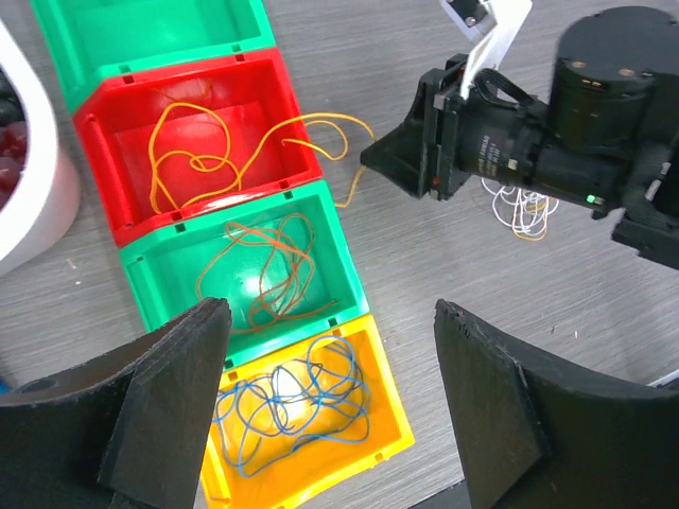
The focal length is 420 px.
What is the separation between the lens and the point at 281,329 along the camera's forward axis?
0.35m

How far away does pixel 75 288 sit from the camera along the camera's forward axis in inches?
14.38

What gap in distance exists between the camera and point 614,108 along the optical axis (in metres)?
0.21

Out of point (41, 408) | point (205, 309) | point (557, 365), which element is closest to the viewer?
point (41, 408)

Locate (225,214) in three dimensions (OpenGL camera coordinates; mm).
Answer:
(-91, 33, -329)

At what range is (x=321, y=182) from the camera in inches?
13.87

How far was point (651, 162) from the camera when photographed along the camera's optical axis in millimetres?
227

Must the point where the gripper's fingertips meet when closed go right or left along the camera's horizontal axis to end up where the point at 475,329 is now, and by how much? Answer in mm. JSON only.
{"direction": "right", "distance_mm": 39}

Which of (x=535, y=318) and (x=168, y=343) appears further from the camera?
(x=535, y=318)

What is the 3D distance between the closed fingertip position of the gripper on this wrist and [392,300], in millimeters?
303

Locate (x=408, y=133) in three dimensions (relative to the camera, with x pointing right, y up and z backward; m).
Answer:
(0.054, 0.098, -0.329)

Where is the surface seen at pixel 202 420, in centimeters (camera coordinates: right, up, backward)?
(-3.9, -4.7, -11.8)

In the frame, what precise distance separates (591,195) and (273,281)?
27.6 cm

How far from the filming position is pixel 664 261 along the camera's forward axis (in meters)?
0.25

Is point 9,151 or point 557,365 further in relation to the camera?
point 9,151

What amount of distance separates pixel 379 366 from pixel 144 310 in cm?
20.2

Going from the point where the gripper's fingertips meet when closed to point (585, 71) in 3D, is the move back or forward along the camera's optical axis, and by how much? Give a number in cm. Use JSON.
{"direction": "forward", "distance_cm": 5.8}

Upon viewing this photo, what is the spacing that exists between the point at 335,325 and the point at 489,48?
232 mm

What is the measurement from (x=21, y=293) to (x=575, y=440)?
1.393ft

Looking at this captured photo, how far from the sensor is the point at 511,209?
498 mm

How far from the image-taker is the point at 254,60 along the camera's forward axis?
34.5 cm

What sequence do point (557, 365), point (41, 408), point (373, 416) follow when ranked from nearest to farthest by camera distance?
point (41, 408) → point (557, 365) → point (373, 416)

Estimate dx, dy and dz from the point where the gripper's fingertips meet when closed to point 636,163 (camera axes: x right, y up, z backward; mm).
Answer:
(171, 71, -84)

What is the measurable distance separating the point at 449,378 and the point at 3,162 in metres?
0.31

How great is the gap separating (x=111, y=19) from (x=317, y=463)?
45.0 cm

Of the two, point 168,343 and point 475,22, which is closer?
point 168,343

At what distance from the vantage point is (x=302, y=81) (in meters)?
0.44
